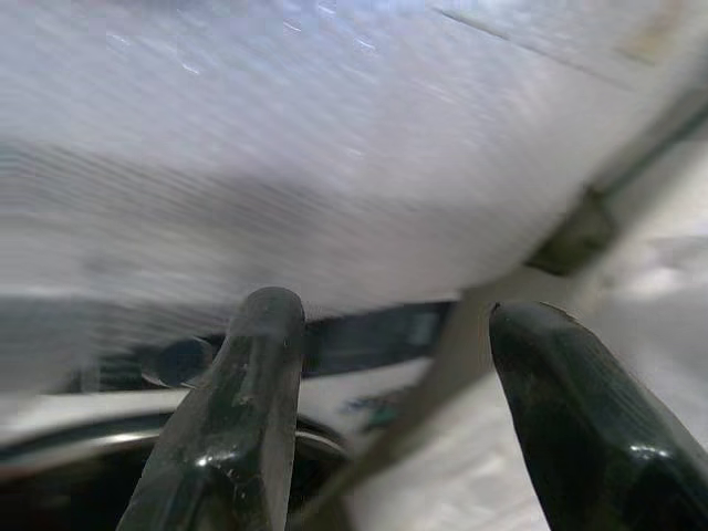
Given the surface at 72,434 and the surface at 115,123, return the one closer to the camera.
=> surface at 115,123
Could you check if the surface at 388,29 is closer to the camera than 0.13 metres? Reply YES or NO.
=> NO
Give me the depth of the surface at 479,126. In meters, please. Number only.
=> 0.253
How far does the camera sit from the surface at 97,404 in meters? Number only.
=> 0.336
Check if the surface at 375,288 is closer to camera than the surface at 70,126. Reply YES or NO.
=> NO
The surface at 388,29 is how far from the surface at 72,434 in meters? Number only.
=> 0.367
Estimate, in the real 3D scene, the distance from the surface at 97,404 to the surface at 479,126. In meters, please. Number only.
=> 0.333
